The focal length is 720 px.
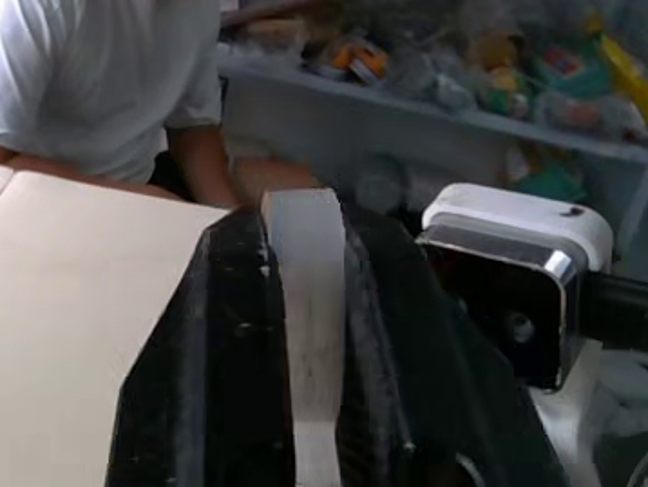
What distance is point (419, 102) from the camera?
1.563 m

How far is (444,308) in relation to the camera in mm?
74

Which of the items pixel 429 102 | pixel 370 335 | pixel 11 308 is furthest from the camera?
pixel 429 102

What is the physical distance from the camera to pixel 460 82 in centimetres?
157.6

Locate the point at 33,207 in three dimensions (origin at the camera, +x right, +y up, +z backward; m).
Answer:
(-0.262, 0.031, -0.612)

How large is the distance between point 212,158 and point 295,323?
1.150 m

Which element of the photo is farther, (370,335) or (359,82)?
(359,82)

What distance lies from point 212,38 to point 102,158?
31.5cm

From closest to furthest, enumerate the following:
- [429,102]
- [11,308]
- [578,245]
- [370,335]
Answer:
[370,335] → [578,245] → [11,308] → [429,102]

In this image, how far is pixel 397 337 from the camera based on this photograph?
6.9 cm

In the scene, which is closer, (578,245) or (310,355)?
(310,355)

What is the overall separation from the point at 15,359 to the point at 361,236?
410mm

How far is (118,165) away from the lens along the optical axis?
3.455 ft

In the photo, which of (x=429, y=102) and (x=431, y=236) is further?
(x=429, y=102)

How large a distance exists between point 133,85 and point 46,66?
0.558 feet

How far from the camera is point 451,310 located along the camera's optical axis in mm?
74

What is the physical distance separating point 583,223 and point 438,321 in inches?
4.99

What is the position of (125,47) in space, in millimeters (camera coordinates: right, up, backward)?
(-278, 275, -956)

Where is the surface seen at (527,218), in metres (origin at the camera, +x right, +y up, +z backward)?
(0.051, 0.007, -0.187)

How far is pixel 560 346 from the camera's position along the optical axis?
0.184 metres

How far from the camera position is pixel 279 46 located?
1536 mm

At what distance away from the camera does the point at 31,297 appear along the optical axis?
495 mm

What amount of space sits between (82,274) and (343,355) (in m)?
0.495
